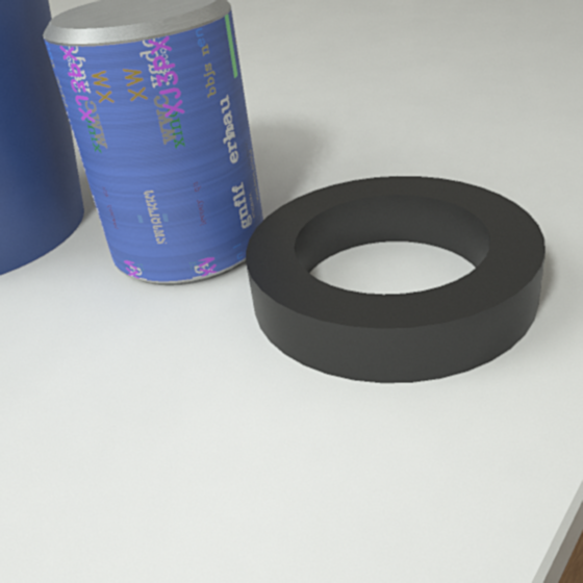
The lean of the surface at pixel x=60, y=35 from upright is 45 degrees.
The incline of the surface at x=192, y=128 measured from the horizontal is 90 degrees.
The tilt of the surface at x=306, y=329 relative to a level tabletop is 90 degrees.
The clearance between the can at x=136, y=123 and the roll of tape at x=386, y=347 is 1.0 cm.
